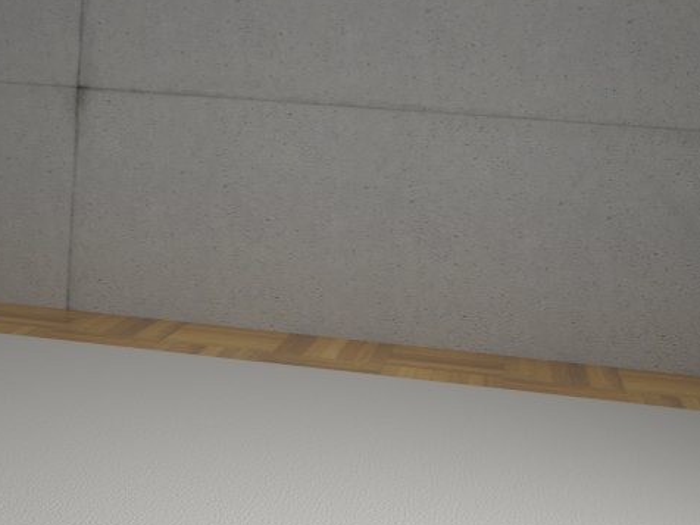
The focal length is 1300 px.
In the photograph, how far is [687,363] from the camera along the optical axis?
598 centimetres

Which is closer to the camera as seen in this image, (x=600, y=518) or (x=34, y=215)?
(x=600, y=518)

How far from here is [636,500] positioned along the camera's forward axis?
3996 millimetres

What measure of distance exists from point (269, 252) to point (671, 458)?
2306 millimetres

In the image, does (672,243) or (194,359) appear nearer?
(194,359)

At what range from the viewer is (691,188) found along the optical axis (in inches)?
232

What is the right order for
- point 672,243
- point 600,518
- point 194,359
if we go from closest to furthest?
point 600,518 < point 194,359 < point 672,243

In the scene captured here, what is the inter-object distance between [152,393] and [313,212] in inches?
63.3

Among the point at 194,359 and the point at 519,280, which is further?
the point at 519,280

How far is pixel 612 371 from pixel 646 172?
2.94 feet

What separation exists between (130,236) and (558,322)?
2.06 m

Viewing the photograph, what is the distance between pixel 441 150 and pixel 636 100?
875 millimetres

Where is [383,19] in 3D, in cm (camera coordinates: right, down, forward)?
(15, -111, 596)

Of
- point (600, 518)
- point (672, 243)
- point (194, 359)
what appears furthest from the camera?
point (672, 243)

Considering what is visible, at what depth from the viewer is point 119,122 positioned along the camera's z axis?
20.2 feet

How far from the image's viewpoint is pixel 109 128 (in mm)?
6180

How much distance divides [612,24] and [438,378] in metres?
1.76

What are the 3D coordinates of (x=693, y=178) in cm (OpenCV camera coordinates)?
(151, -37, 588)

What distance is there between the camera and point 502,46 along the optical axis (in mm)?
5906

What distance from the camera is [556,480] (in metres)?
4.13

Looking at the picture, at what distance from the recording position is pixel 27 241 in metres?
6.30

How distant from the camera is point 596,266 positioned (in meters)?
5.97

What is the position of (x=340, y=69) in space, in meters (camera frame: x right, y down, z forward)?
(-0.05, -0.89, 6.01)
